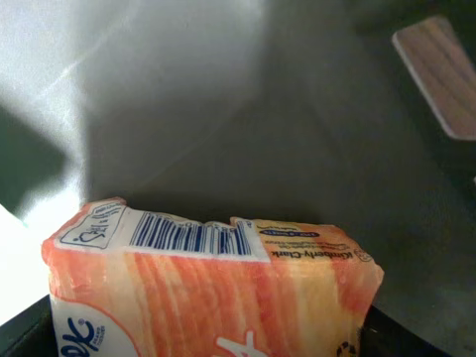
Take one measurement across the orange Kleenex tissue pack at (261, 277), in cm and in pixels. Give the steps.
True size ≈ 6.6 cm
Opposite edges: (50, 277), (382, 277)
Size in pixels = 382 - 50 = 332 px
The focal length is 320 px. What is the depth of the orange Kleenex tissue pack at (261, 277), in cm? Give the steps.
Distance = focal length × true size / size in pixels = 320 × 6.6 / 332 = 6.4 cm
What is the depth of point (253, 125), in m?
0.083
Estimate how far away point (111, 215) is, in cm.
7.9
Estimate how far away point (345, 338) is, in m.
0.066
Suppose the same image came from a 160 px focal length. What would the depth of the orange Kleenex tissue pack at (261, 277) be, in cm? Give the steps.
Distance = focal length × true size / size in pixels = 160 × 6.6 / 332 = 3.2 cm
